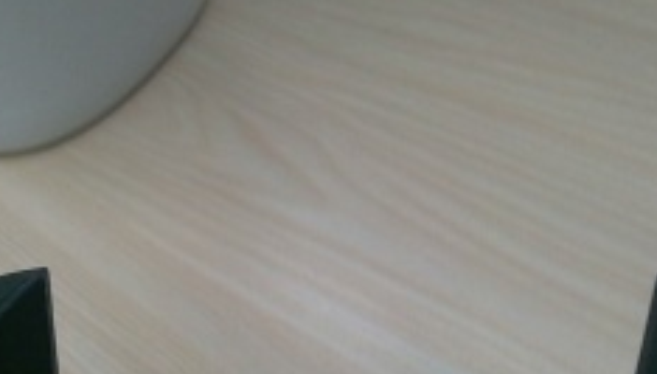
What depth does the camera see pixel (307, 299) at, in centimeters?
About 20 cm
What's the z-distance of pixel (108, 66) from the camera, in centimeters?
About 25 cm
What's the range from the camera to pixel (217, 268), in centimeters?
About 21 cm
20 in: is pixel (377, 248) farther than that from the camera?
No
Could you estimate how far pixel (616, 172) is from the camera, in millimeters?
About 244 mm
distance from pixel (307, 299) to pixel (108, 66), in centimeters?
About 13 cm
